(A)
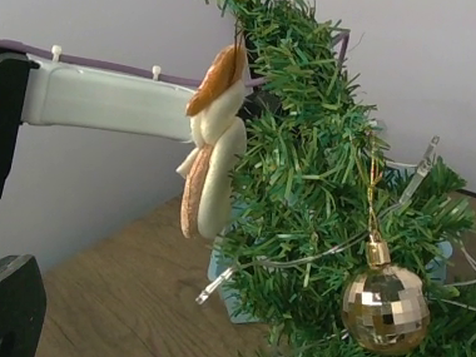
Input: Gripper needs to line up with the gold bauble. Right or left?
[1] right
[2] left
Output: 1
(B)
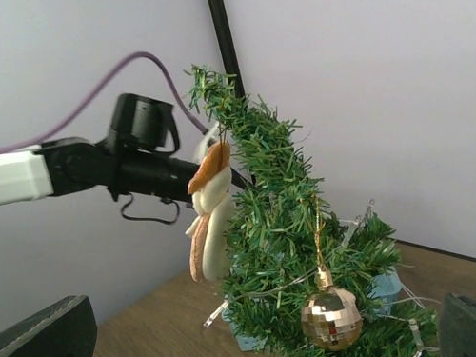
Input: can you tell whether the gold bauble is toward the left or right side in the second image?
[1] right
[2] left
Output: 1
